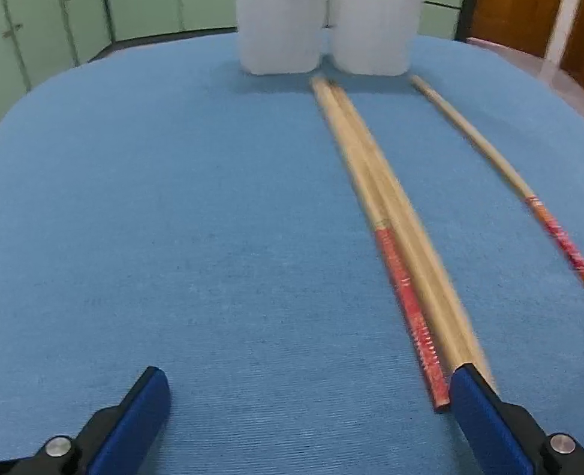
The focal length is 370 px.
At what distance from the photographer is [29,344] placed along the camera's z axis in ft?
0.40

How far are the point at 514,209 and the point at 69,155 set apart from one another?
0.28 m

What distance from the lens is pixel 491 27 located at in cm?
207.2

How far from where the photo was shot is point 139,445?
83 mm

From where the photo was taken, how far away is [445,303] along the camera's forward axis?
132 millimetres

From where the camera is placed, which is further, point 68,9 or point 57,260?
point 68,9

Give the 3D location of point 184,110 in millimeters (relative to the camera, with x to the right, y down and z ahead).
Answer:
(-75, -89, 239)

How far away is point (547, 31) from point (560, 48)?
0.554 ft

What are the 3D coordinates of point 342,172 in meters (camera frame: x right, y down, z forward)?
(0.026, -0.034, 0.191)

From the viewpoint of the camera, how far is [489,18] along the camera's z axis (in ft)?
6.65

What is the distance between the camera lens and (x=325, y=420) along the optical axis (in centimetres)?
10.8

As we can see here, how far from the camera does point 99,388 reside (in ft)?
0.37

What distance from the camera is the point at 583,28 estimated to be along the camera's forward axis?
5.617 feet

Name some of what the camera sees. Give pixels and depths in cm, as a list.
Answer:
- holders [289,6]: 22.9 cm
- blue tablecloth [188,246]: 15.6 cm

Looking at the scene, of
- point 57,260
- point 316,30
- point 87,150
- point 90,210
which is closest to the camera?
point 57,260

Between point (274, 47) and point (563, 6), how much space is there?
2945 millimetres

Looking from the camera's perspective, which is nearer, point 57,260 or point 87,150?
point 57,260

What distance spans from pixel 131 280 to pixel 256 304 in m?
0.06
